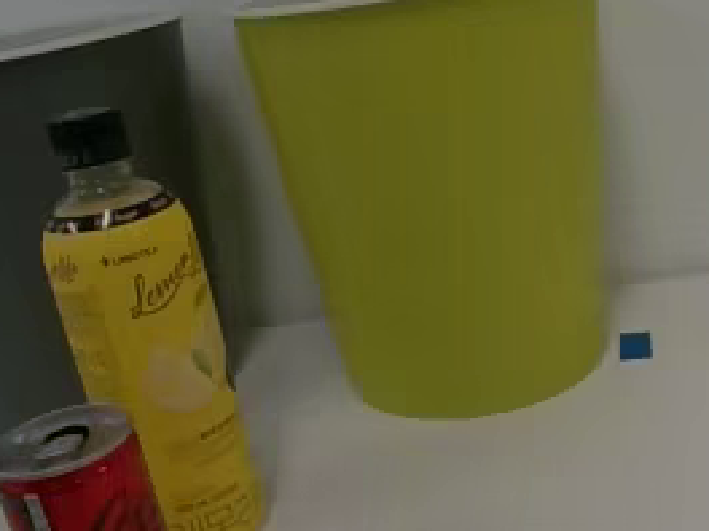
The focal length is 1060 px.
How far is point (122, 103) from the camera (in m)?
0.55
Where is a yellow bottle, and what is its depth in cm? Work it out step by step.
Pixel: (130, 288)
Opposite edges: (74, 355), (216, 313)
Apparent size = sqrt((216 - 74)**2 + (355 - 313)**2) = 148 px
Actual size ~ 6.2 cm
Depth = focal length * actual size / apparent size = 1060 * 6.2 / 148 = 44.4 cm
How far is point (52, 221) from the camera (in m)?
0.44
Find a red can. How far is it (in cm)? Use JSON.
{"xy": [87, 489], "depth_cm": 36.8}
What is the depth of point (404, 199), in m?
0.52
